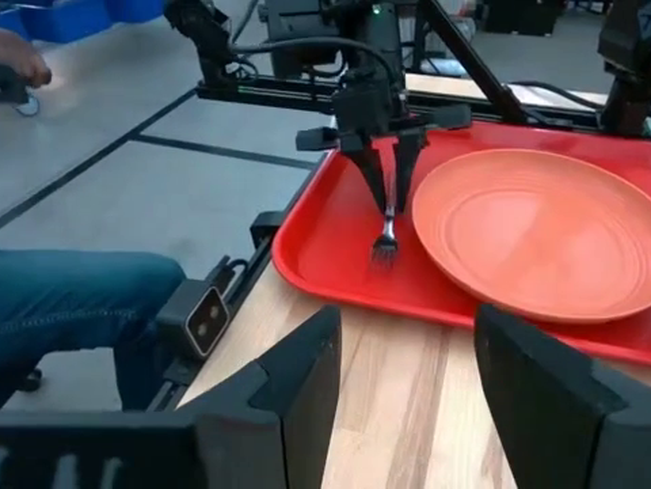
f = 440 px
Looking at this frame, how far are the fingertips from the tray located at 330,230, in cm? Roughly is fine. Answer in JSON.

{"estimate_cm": 35}

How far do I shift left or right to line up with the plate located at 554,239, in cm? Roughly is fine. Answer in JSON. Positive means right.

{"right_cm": 17}

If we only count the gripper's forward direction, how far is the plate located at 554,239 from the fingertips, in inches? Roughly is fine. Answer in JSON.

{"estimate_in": 12}

